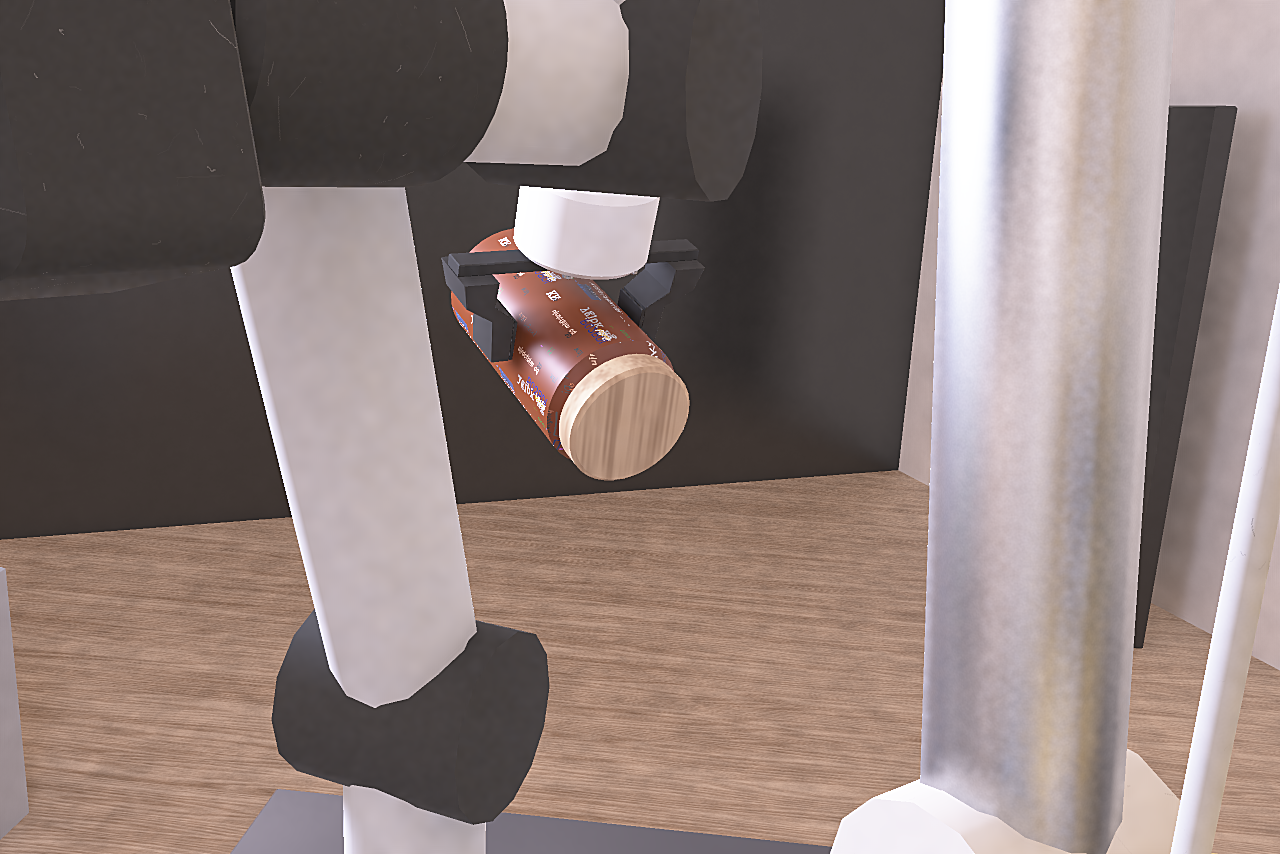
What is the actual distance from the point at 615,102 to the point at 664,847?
1.400ft

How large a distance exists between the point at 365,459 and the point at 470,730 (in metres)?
0.085

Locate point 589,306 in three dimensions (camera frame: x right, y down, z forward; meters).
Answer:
(-0.024, -0.057, 0.560)

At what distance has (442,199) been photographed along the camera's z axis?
344.6 cm

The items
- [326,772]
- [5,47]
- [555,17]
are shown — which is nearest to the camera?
[5,47]

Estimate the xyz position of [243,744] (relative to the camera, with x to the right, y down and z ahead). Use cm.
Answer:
(-76.8, 61.5, 230.5)

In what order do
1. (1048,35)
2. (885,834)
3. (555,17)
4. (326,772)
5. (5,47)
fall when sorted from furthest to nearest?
(885,834) > (326,772) > (1048,35) > (555,17) > (5,47)

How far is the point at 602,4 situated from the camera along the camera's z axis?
25.7cm

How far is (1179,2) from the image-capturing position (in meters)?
3.026

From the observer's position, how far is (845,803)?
2.212 meters

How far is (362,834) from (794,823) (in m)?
1.925

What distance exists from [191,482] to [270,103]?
11.306 ft

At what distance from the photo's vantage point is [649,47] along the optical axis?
25.9 cm

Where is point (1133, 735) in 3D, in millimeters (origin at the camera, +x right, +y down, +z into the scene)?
(1041, 651, 2513)

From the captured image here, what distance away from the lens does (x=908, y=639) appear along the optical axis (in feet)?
9.573

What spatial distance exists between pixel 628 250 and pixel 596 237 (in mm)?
18

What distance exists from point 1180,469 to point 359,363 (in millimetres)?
3190

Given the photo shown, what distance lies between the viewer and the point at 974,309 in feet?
1.114

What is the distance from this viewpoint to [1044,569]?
0.340 m

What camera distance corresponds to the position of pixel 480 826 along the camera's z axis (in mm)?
358

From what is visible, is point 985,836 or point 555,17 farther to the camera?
point 985,836

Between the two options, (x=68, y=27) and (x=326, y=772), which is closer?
(x=68, y=27)
